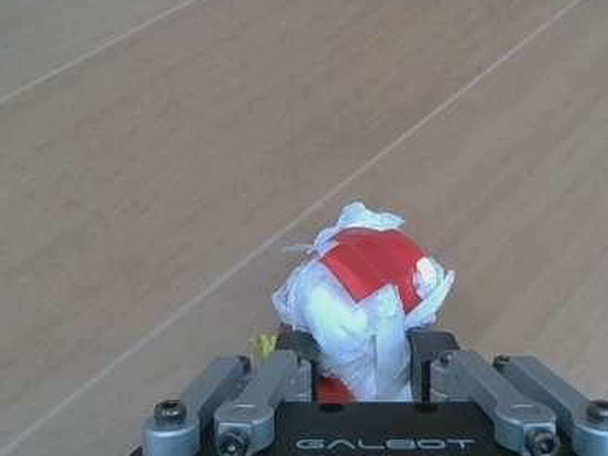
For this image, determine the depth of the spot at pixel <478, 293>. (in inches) 10.1 inches
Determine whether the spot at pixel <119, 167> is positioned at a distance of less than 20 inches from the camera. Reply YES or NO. YES
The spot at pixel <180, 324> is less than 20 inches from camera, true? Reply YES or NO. YES
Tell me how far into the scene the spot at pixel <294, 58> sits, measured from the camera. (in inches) 12.7 inches
